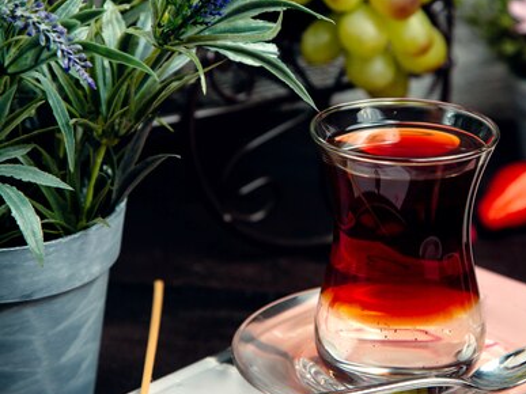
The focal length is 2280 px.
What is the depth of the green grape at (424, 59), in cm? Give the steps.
Opposite edges: (404, 72), (444, 38)
Physical size ≈ 2.0 cm
Size in pixels = √((444 - 404)² + (72 - 38)²) = 52 px
Depth = focal length × physical size / size in pixels = 2280 × 2.0 / 52 = 87.7 cm
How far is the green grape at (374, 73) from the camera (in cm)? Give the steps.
Opposite edges: (345, 72), (397, 72)
Physical size ≈ 2.0 cm
Size in pixels = 397 - 345 = 52 px
Depth = focal length × physical size / size in pixels = 2280 × 2.0 / 52 = 87.7 cm
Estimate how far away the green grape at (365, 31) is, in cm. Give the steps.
Opposite edges: (349, 12), (373, 56)
Physical size ≈ 1.9 cm
Size in pixels = √((373 - 349)² + (56 - 12)²) = 50 px
Depth = focal length × physical size / size in pixels = 2280 × 1.9 / 50 = 86.6 cm
